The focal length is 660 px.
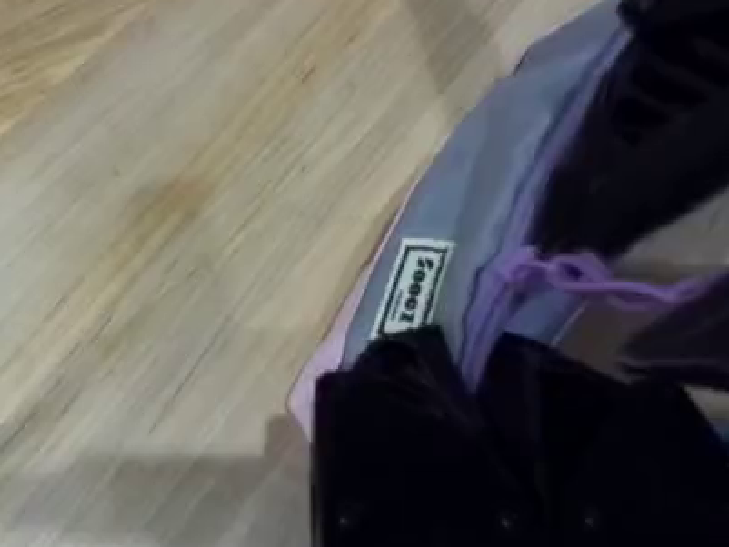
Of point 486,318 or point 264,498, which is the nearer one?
point 486,318

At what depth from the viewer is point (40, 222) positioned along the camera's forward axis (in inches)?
10.57

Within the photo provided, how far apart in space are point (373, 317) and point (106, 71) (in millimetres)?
186

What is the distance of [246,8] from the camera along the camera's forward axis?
0.32 meters

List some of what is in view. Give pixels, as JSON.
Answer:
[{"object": "cord", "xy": [575, 275]}]

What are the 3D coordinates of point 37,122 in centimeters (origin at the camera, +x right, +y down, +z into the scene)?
(-14.6, -6.7, 28.4)

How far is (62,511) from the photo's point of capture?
232 mm

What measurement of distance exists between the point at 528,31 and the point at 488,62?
1.20 inches

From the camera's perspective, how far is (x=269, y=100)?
30.8 centimetres

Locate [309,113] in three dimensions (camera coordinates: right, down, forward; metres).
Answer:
(-0.026, -0.074, 0.309)

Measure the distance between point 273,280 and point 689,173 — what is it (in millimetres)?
171

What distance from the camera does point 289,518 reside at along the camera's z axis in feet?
0.81

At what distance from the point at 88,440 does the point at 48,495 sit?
0.02 m

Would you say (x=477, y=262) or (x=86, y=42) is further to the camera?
(x=86, y=42)

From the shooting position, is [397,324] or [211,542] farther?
[211,542]

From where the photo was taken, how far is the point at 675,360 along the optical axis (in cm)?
13.7

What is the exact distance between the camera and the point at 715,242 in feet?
1.05

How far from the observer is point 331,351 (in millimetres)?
261
